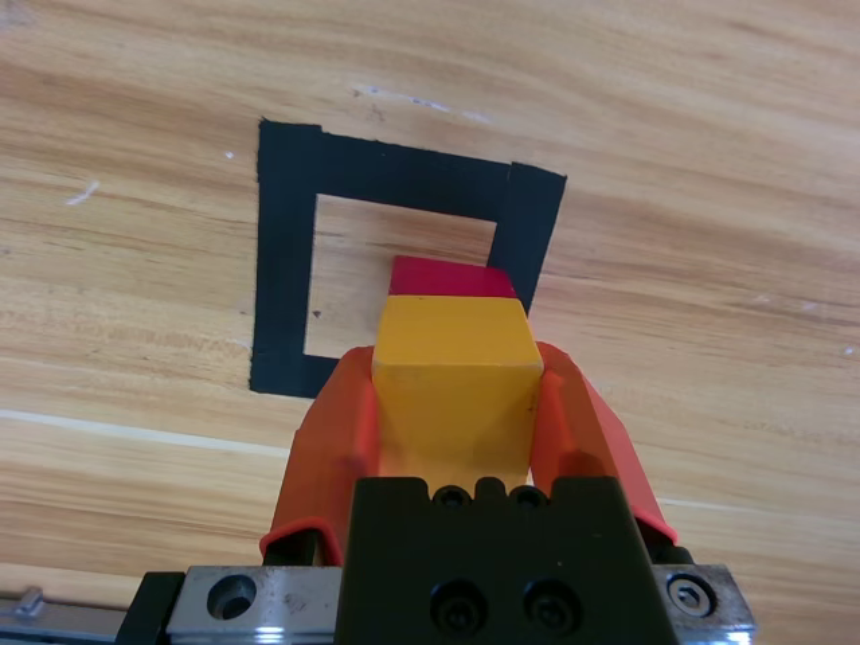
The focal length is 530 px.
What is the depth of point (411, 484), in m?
0.082
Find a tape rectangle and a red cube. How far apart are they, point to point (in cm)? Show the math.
Tape rectangle: pixel (280, 255), depth: about 18.8 cm
Red cube: pixel (452, 280), depth: about 17.7 cm
Difference in the image plane: about 6.2 cm
Depth difference = 18.8 - 17.7 = 1.1 cm
Distance = sqrt(difference in the image plane^2 + depth difference^2) = sqrt(6.2^2 + 1.1^2) = 6.3 cm
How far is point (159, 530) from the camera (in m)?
0.244
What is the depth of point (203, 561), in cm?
25.3
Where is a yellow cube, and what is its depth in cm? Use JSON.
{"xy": [452, 378], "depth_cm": 12.4}
